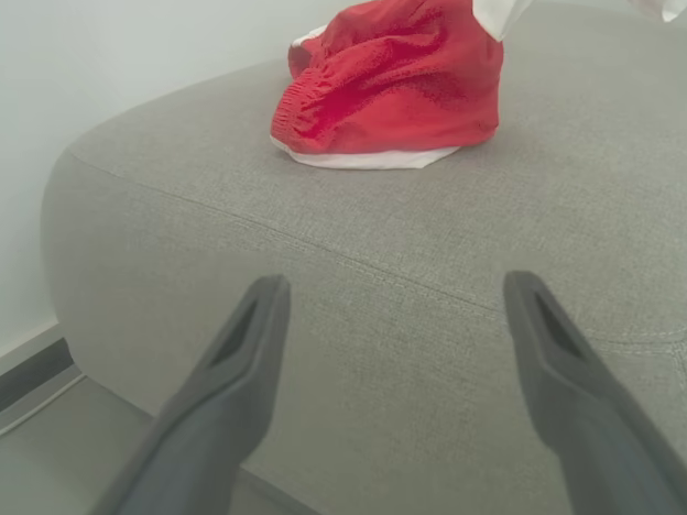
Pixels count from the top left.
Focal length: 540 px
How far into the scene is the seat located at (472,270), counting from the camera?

303 millimetres

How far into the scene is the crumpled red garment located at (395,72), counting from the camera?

356 millimetres

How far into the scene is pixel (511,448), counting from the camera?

287 millimetres

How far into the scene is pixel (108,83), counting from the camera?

662 millimetres

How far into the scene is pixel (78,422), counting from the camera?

663 millimetres

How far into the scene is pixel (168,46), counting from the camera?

710 millimetres

